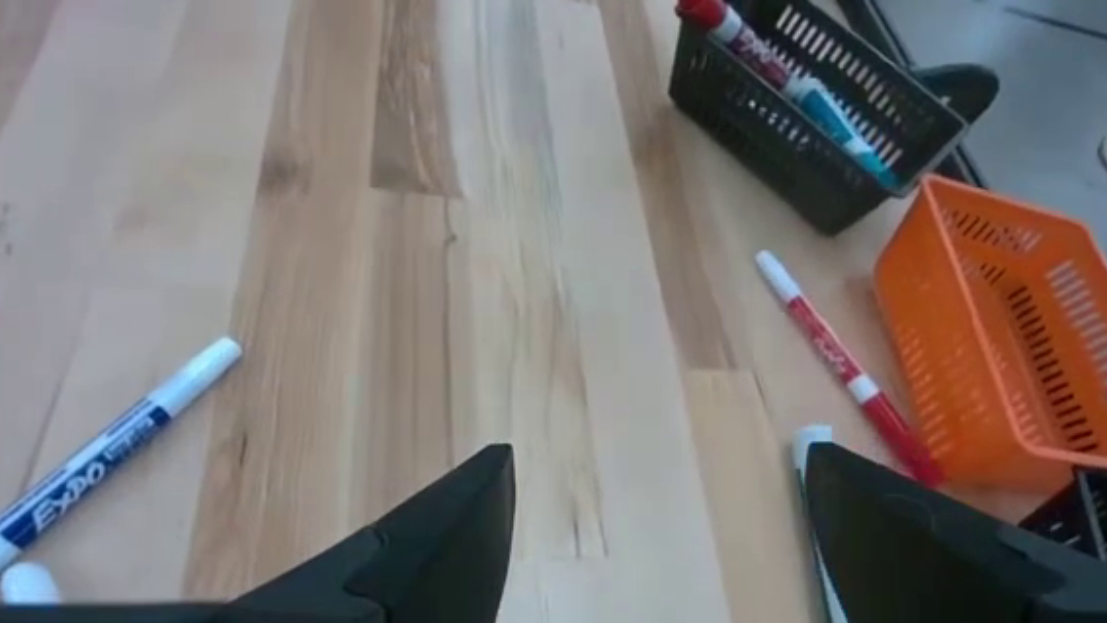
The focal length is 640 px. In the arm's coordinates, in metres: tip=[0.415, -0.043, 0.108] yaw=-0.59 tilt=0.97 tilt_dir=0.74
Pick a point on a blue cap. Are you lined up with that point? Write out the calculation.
Blue cap: at (108, 459)
Where the gripper would land if it went straight down: (508, 602)
Error right in the image ≈ -0.123 m
Error up in the image ≈ 0.029 m
Image right, in the arm's axes = (cos(yaw), sin(yaw)) = (cos(-0.59), sin(-0.59)) = (0.831, -0.556)
Image up, in the arm's axes = (-sin(yaw), cos(yaw)) = (0.556, 0.831)
Move = error right * image right + error up * image up = -0.123 * (0.831, -0.556) + 0.029 * (0.556, 0.831) = (-0.086, 0.092) m
Goal = tip + move = (0.415, -0.043) + (-0.086, 0.092) = (0.329, 0.049) m
Length of the move = sqrt((-0.086)^2 + 0.092^2) = 0.126 m
Lined up (within 0.02 m)? 0.126 >= 0.02, so no
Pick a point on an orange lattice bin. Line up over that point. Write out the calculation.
Orange lattice bin: at (1037, 362)
Where the gripper would land if it went straight down: (508, 602)
Error right in the image ≈ 0.280 m
Error up in the image ≈ 0.141 m
Image right, in the arm's axes = (cos(yaw), sin(yaw)) = (cos(-0.59), sin(-0.59)) = (0.831, -0.556)
Image up, in the arm's axes = (-sin(yaw), cos(yaw)) = (0.556, 0.831)
Move = error right * image right + error up * image up = 0.280 * (0.831, -0.556) + 0.141 * (0.556, 0.831) = (0.311, -0.039) m
Goal = tip + move = (0.415, -0.043) + (0.311, -0.039) = (0.726, -0.082) m
Length of the move = sqrt(0.311^2 + (-0.039)^2) = 0.313 m
Lined up before the move (within 0.02 m)? 0.313 >= 0.02, so no
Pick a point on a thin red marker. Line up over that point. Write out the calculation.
Thin red marker: at (844, 372)
Where the gripper would land if it went straight down: (508, 602)
Error right in the image ≈ 0.151 m
Error up in the image ≈ 0.112 m
Image right, in the arm's axes = (cos(yaw), sin(yaw)) = (cos(-0.59), sin(-0.59)) = (0.831, -0.556)
Image up, in the arm's axes = (-sin(yaw), cos(yaw)) = (0.556, 0.831)
Move = error right * image right + error up * image up = 0.151 * (0.831, -0.556) + 0.112 * (0.556, 0.831) = (0.188, 0.009) m
Goal = tip + move = (0.415, -0.043) + (0.188, 0.009) = (0.603, -0.034) m
Length of the move = sqrt(0.188^2 + 0.009^2) = 0.188 m
Lined up before the move (within 0.02 m)? 0.188 >= 0.02, so no
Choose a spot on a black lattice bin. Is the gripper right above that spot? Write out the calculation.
Black lattice bin: at (813, 88)
Where the gripper would land if it went straight down: (508, 602)
Error right in the image ≈ 0.156 m
Error up in the image ≈ 0.301 m
Image right, in the arm's axes = (cos(yaw), sin(yaw)) = (cos(-0.59), sin(-0.59)) = (0.831, -0.556)
Image up, in the arm's axes = (-sin(yaw), cos(yaw)) = (0.556, 0.831)
Move = error right * image right + error up * image up = 0.156 * (0.831, -0.556) + 0.301 * (0.556, 0.831) = (0.297, 0.163) m
Goal = tip + move = (0.415, -0.043) + (0.297, 0.163) = (0.712, 0.120) m
Length of the move = sqrt(0.297^2 + 0.163^2) = 0.339 m
Lined up (within 0.02 m)? 0.339 >= 0.02, so no
